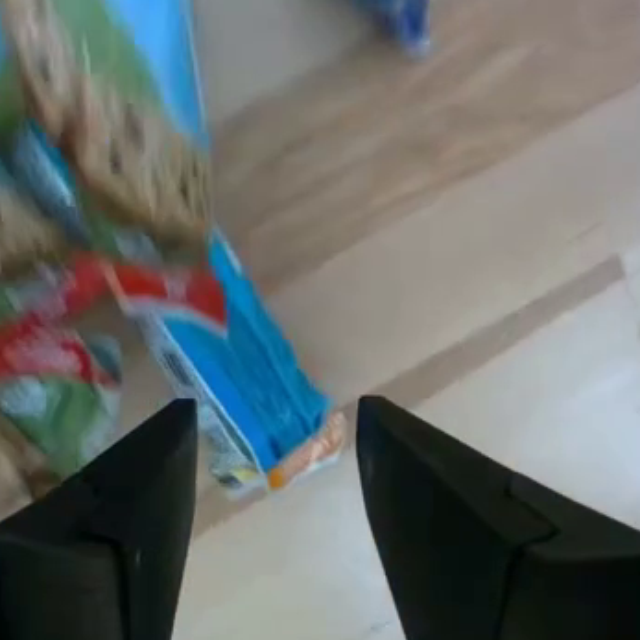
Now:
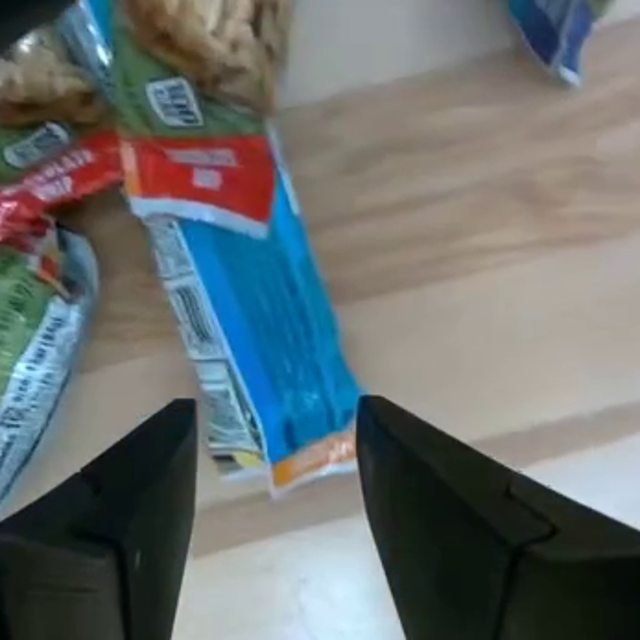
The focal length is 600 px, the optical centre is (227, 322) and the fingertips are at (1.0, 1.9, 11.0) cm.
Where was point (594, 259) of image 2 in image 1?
[484, 185]
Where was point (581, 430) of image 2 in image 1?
[514, 325]
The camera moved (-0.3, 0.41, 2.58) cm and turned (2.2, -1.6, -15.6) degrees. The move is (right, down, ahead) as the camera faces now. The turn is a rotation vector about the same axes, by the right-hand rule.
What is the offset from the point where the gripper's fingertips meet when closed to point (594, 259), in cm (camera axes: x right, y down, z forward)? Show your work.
Match in image 1: (484, 185)
Lens distortion: small
With the camera's turn undone = (484, 185) rotated by (-2.2, 1.6, 15.6) degrees = (527, 284)
Parallax in x = 527 - 594 = -67 px
Pixels from centre = 527 - 227 = 300 px
Depth = (focal length × move right - pixels from centre × move ahead) / parallax = (600 × (-0.3) - 300 × 2.58) / (-67) = (-180 - 774) / (-67) = -954 / (-67) = 14.2 cm
Right of the camera = (x - centre x) × depth / focal length = (594 - 227) × 14.2 / 600 = 8.7 cm
Down from the camera = (y - centre y) × depth / focal length = (259 - 322) × 14.2 / 600 = -1.5 cm
From the fingertips = (right, down, depth) - fingertips = (8.7, -1.5, 14.2) - (1.0, 1.9, 11.0) = (7.7, -3.4, 3.2) cm
If I closed now, would that point be between the fingertips? no
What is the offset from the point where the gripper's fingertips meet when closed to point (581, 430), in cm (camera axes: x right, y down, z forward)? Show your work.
Match in image 1: (514, 325)
Lens distortion: small
With the camera's turn undone = (514, 325) rotated by (-2.2, 1.6, 15.6) degrees = (521, 429)
Parallax in x = 521 - 581 = -60 px
Pixels from centre = 521 - 227 = 294 px
Depth = (focal length × move right - pixels from centre × move ahead) / parallax = (600 × (-0.3) - 294 × 2.58) / (-60) = (-180 - 758.52) / (-60) = -938.52 / (-60) = 15.6 cm
Right of the camera ≈ 9.3 cm
Down from the camera ≈ 2.9 cm
From the fingertips = (right, down, depth) - fingertips = (9.3, 2.9, 15.6) - (1.0, 1.9, 11.0) = (8.3, 1.0, 4.6) cm
If I closed now, would that point be between the fingertips? no
